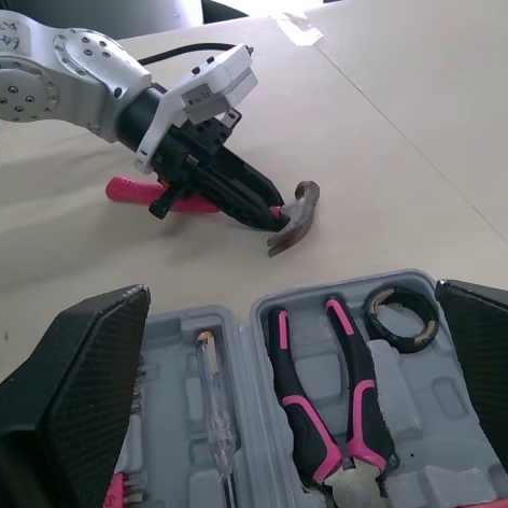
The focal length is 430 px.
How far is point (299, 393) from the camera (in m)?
0.23
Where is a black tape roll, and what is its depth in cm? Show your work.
Location: (387, 295)
Edges: (365, 302), (435, 333)
Apparent span = sqrt((435 - 365)^2 + (333 - 302)^2) = 77 px
Physical span: about 4.5 cm
Distance = focal length * physical span / apparent span = 430 * 4.5 / 77 = 25.1 cm
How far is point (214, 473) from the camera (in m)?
0.21
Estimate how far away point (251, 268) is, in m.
0.32
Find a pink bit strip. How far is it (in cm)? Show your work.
Location: (356, 449)
Edges: (356, 386), (367, 462)
Apparent span = sqrt((367 - 356)^2 + (462 - 386)^2) = 77 px
Physical span: about 3.9 cm
Distance = focal length * physical span / apparent span = 430 * 3.9 / 77 = 21.8 cm
